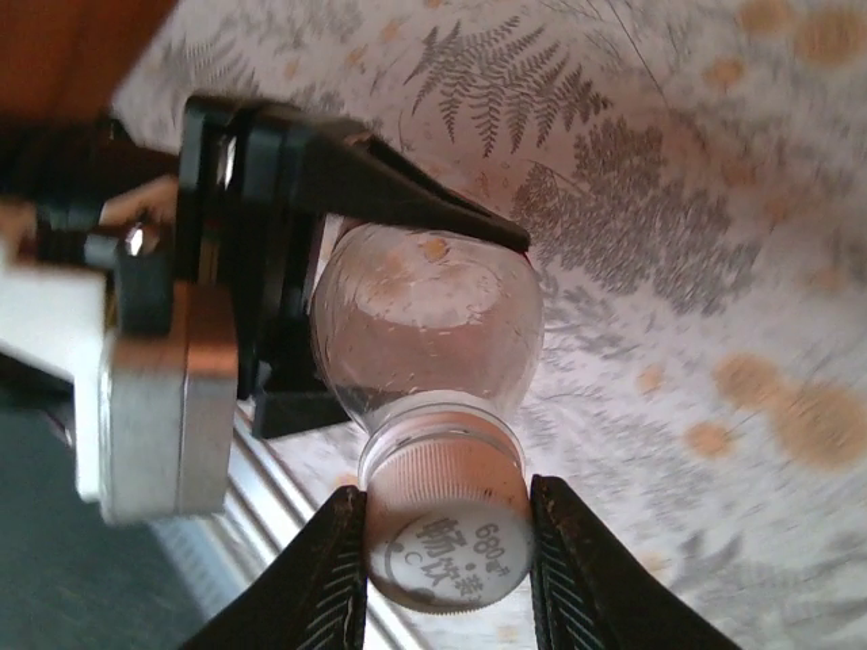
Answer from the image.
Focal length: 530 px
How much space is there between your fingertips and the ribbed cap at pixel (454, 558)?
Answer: It's 1.7 centimeters.
